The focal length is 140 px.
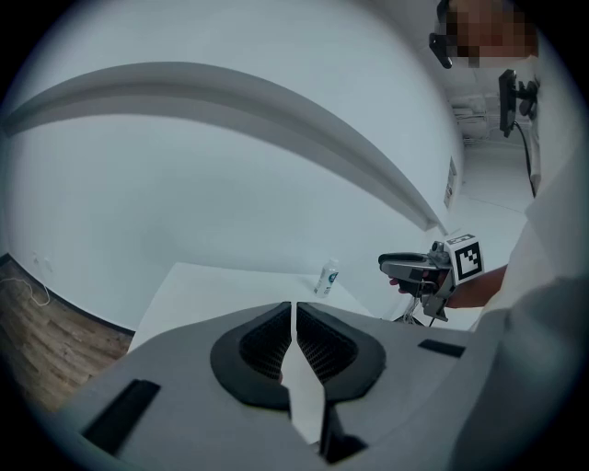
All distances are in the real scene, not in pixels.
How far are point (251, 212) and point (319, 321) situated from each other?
22.52 inches

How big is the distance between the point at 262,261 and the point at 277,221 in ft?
0.707

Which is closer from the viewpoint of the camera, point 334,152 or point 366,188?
point 334,152

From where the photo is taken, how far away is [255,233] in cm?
62.0

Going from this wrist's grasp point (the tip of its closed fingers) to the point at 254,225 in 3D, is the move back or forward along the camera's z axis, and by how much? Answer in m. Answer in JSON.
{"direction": "forward", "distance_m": 0.499}

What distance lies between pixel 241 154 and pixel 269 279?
55.1cm

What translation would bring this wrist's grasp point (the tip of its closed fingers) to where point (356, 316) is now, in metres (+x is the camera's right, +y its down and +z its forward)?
(0.030, -0.004, -0.034)

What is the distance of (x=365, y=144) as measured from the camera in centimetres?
55.1

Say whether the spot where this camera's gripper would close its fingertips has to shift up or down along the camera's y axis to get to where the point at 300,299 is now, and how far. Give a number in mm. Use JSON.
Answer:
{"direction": "down", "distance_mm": 199}

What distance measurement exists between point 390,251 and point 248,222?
1.166 m

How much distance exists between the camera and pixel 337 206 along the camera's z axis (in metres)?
0.737

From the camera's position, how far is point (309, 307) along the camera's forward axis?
3.85 inches

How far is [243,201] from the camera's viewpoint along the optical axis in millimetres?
560

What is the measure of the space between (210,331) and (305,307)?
2.58 inches

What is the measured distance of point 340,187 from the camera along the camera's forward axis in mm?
709

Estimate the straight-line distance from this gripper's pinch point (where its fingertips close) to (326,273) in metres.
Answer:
0.476

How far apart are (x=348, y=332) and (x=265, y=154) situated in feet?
2.094

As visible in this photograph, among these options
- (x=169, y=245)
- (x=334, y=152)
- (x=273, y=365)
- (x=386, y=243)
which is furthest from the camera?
(x=386, y=243)

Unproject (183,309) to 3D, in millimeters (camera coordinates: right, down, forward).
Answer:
(-313, 203, 299)

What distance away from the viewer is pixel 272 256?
687mm

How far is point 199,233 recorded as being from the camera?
1.731 ft

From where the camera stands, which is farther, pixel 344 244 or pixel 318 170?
pixel 344 244

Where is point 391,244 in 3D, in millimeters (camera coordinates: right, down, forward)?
(819, 63, 1053)

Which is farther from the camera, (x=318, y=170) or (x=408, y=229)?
(x=408, y=229)

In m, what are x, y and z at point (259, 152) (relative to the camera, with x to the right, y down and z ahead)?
(-0.155, -0.357, 0.520)

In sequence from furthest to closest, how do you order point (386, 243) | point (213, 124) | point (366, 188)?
point (386, 243) > point (366, 188) > point (213, 124)

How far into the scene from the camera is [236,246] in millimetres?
604
